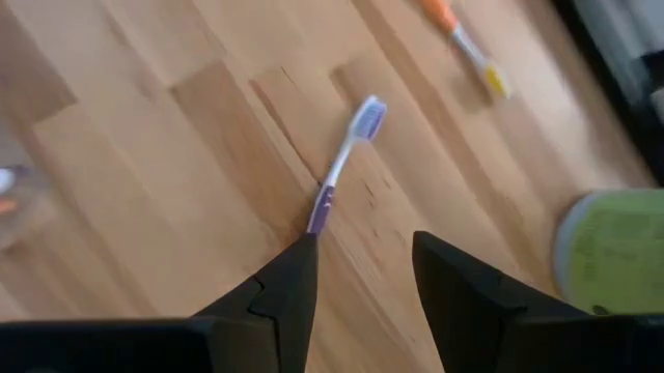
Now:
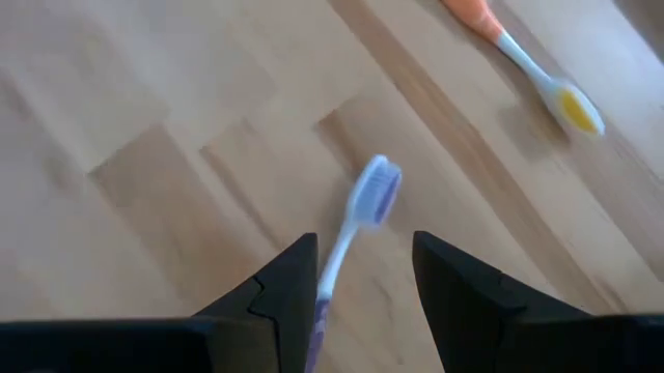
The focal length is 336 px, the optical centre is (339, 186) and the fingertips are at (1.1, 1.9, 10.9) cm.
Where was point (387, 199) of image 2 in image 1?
[376, 124]
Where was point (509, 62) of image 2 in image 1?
[458, 48]
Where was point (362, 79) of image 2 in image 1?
[362, 46]
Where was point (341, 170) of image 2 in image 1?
[345, 104]
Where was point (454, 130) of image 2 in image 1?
[421, 87]
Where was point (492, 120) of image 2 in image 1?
[445, 84]
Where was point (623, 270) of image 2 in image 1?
[519, 190]
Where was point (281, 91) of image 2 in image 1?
[307, 47]
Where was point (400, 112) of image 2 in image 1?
[386, 70]
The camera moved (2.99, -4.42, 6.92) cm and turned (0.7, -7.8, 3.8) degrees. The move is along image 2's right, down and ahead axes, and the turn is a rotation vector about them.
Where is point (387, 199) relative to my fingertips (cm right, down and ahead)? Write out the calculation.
Match in image 1: (376, 124)
Lens distortion: small
With the camera's turn undone = (376, 124) rotated by (-0.7, 7.8, -3.8) degrees = (419, 123)
Parallax in y = 123 - 199 = -76 px
Pixels from centre = 123 - 186 = -63 px
Depth = (focal length * move down - pixels from centre * move ahead) / parallax = (336 * (-4.42) - (-63) * 6.92) / (-76) = (-1485.12 - (-435.96)) / (-76) = -1049.16 / (-76) = 13.8 cm
Right of the camera = (x - centre x) * depth / focal length = (387 - 339) * 13.8 / 336 = 2.0 cm
Down from the camera = (y - centre y) * depth / focal length = (199 - 186) * 13.8 / 336 = 0.5 cm
From the fingertips = (right, down, depth) - fingertips = (2.0, 0.5, 13.8) - (1.1, 1.9, 10.9) = (0.9, -1.4, 2.9) cm
Between the fingers? no
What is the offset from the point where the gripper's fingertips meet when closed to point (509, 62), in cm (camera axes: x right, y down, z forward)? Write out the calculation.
Match in image 1: (458, 48)
Lens distortion: small
With the camera's turn undone = (458, 48) rotated by (-0.7, 7.8, -3.8) degrees = (502, 35)
Parallax in y = 35 - 62 = -27 px
Pixels from centre = 35 - 186 = -151 px
Depth = (focal length * move down - pixels from centre * move ahead) / parallax = (336 * (-4.42) - (-151) * 6.92) / (-27) = (-1485.12 - (-1044.92)) / (-27) = -440.2 / (-27) = 16.3 cm
Right of the camera ~ 8.4 cm
Down from the camera ~ -6.1 cm
From the fingertips = (right, down, depth) - fingertips = (8.4, -6.1, 16.3) - (1.1, 1.9, 10.9) = (7.3, -8.0, 5.4) cm
Between the fingers? no
